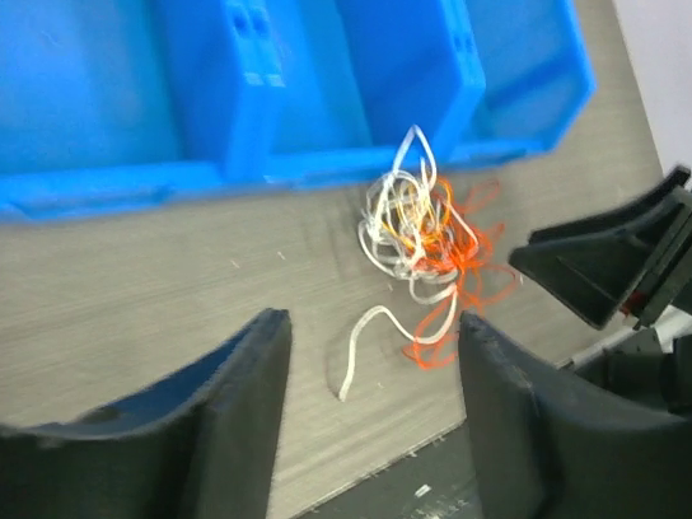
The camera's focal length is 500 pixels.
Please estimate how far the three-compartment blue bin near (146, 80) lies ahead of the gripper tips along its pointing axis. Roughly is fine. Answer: About 21 centimeters
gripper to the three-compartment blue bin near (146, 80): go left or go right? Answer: Left
